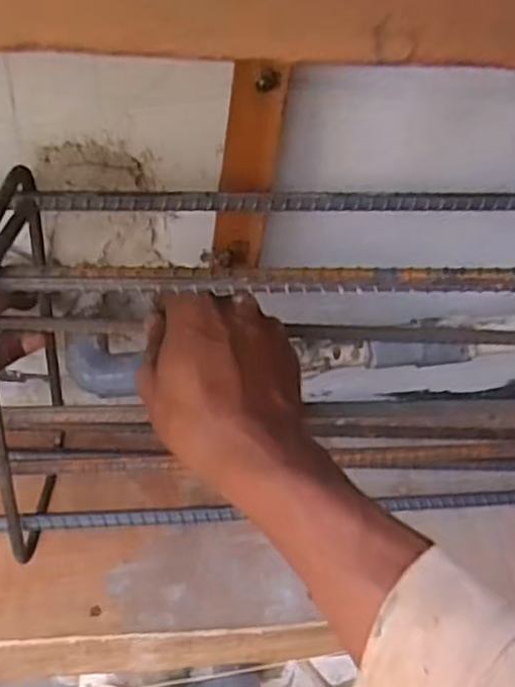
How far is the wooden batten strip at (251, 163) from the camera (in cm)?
45.4
